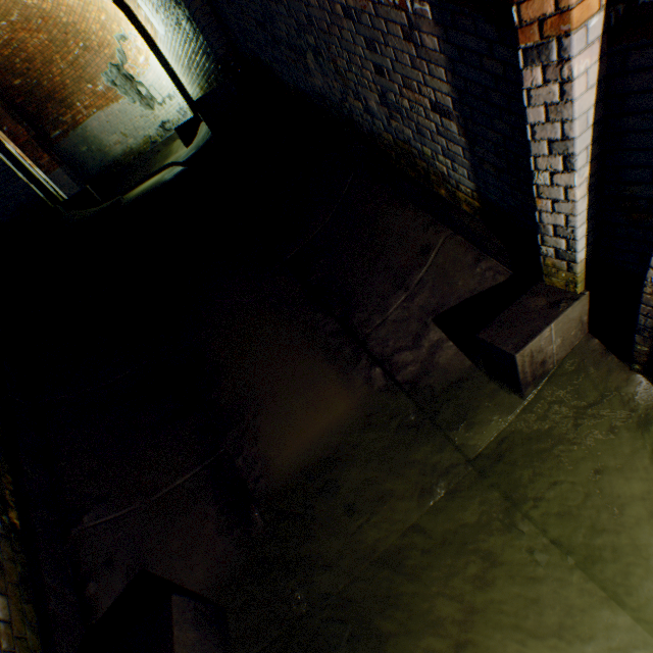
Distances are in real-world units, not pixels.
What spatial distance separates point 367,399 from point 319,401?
468 millimetres

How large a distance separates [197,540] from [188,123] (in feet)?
32.9

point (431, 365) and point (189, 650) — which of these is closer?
point (189, 650)

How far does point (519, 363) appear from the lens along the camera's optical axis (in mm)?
2271

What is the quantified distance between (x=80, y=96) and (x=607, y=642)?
16289 millimetres

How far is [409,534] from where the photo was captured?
8.42 ft

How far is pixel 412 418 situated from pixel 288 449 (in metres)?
1.19

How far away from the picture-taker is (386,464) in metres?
2.83

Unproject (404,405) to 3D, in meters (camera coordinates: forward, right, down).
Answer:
(3.01, 0.72, 0.73)

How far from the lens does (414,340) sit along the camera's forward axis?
3.12 metres

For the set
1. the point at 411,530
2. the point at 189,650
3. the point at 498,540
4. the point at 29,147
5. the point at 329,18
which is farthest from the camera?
the point at 29,147

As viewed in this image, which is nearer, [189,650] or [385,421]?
[189,650]

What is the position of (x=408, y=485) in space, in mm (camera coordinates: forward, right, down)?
(2730, 687, 1327)

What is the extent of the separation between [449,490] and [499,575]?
0.60 meters

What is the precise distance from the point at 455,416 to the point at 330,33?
11.8ft

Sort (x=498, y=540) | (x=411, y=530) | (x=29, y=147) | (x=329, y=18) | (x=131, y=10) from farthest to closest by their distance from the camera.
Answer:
(x=29, y=147)
(x=131, y=10)
(x=329, y=18)
(x=411, y=530)
(x=498, y=540)

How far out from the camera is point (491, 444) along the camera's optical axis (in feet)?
8.59

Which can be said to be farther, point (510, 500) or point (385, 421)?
point (385, 421)

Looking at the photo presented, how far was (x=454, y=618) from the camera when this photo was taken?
212 cm

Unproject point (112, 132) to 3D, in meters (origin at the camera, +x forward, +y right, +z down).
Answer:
(11.61, -7.60, -6.91)

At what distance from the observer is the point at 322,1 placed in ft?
9.09

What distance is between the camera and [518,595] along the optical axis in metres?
2.06

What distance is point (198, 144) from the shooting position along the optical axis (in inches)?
286
